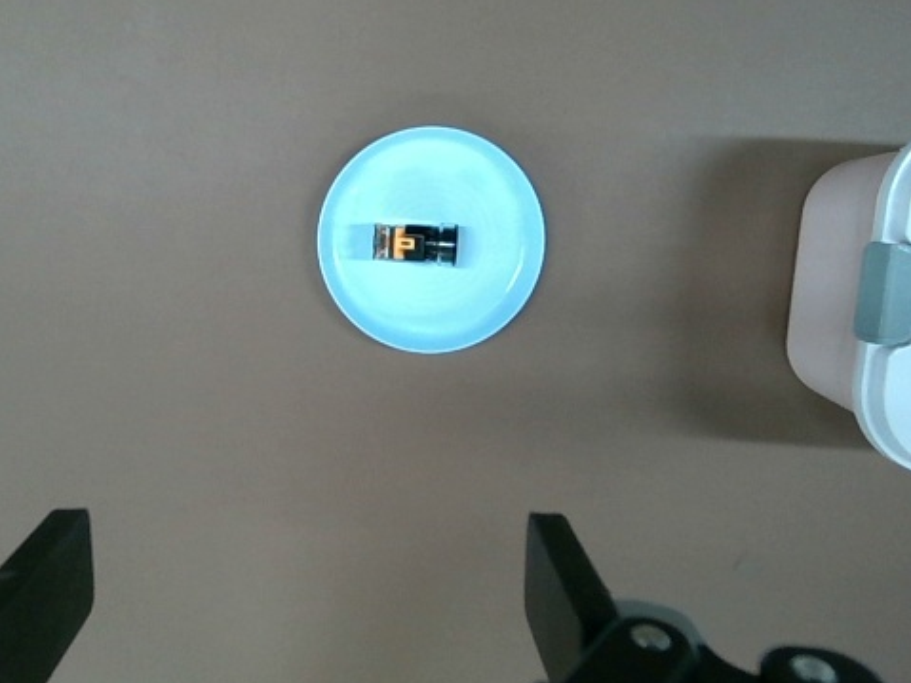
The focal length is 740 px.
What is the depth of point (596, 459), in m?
0.64
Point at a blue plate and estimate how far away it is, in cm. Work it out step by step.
Location: (428, 175)
Opposite edges: (318, 239), (544, 239)
Span in the image = 544 - 318 = 226 px
Physical span ≈ 18.6 cm
Distance = focal length * physical span / span in the image = 740 * 18.6 / 226 = 60.9 cm
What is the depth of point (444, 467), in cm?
64.3
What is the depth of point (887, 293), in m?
0.46
